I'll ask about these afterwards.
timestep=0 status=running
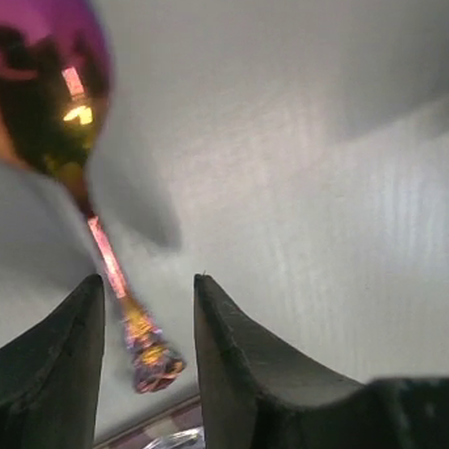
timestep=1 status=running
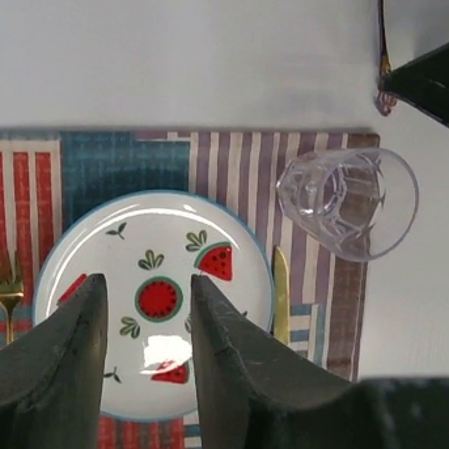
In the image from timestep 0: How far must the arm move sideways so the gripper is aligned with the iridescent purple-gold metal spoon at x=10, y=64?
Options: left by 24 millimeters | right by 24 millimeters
left by 24 millimeters
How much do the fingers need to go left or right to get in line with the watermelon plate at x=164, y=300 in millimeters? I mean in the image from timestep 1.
right by 12 millimeters
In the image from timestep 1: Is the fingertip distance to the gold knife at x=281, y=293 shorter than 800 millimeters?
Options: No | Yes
Yes
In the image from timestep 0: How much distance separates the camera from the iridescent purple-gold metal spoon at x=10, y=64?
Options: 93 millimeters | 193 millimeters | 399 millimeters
93 millimeters
